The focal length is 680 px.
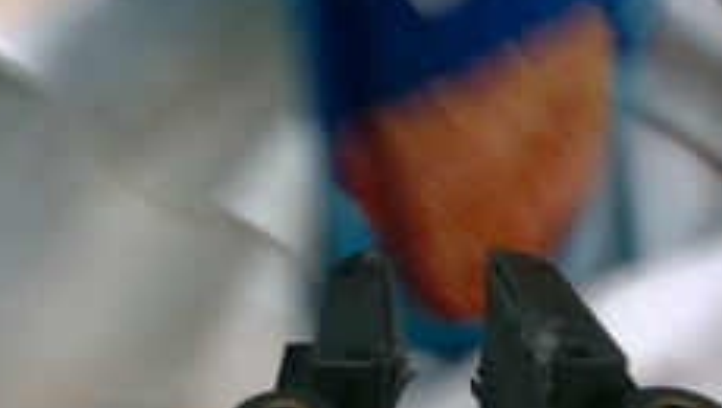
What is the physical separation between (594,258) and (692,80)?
113 millimetres

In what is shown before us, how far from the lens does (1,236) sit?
0.822 ft

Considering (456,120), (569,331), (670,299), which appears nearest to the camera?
(569,331)

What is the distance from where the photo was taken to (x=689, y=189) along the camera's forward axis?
0.259 m

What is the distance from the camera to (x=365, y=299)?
0.306 ft

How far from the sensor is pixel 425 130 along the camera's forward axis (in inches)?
6.48

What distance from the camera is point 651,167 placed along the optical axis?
0.867 ft

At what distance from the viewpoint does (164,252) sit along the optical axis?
0.797ft

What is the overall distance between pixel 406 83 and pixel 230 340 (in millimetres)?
111

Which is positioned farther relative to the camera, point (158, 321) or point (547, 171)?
point (158, 321)

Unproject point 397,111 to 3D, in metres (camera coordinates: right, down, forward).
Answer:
(0.009, -0.021, 0.162)

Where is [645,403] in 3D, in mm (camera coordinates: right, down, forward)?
(30, 21, 70)

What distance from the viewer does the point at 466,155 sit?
16.9cm

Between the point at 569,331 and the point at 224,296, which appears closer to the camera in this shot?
the point at 569,331

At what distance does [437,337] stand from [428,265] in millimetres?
25

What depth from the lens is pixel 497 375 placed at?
0.094 meters

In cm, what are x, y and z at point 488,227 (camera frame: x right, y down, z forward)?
(3.4, 0.6, 18.0)

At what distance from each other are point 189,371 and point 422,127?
11.2cm

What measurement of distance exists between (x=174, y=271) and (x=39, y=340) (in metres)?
0.048

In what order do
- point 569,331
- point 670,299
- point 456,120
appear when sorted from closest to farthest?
point 569,331, point 456,120, point 670,299

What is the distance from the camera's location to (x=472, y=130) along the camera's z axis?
16.7 centimetres
